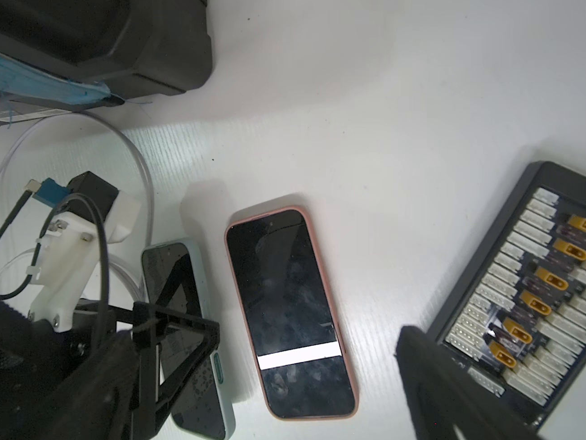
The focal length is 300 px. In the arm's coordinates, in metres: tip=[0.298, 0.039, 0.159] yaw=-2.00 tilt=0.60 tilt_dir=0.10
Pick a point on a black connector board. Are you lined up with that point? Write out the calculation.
Black connector board: pixel (575, 243)
Where the gripper would land if it went straight down: (327, 256)
Offset right in the image ≈ 0.142 m
Offset up in the image ≈ 0.021 m
Image right, in the arm's axes = (cos(yaw), sin(yaw)) = (cos(-2.00), sin(-2.00)) = (-0.416, -0.909)
Image up, in the arm's axes = (-sin(yaw), cos(yaw)) = (0.909, -0.416)
Move = offset right × image right + offset up × image up = 0.142 × (-0.416, -0.909) + 0.021 × (0.909, -0.416) = (-0.040, -0.138) m
New position = tip + move = (0.298, 0.039) + (-0.040, -0.138) = (0.258, -0.099) m
Length of the move = √((-0.040)² + (-0.138)²) = 0.144 m
Lined up (within 0.02 m)? 0.144 ≥ 0.02, so no
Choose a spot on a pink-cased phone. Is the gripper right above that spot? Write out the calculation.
Pink-cased phone: pixel (297, 208)
Where the gripper would land if it went straight down: (327, 256)
Offset right in the image ≈ -0.021 m
Offset up in the image ≈ 0.034 m
Image right, in the arm's axes = (cos(yaw), sin(yaw)) = (cos(-2.00), sin(-2.00)) = (-0.416, -0.909)
Image up, in the arm's axes = (-sin(yaw), cos(yaw)) = (0.909, -0.416)
Move = offset right × image right + offset up × image up = -0.021 × (-0.416, -0.909) + 0.034 × (0.909, -0.416) = (0.040, 0.005) m
New position = tip + move = (0.298, 0.039) + (0.040, 0.005) = (0.338, 0.044) m
Length of the move = √(0.040² + 0.005²) = 0.040 m
Lined up (within 0.02 m)? 0.040 ≥ 0.02, so no
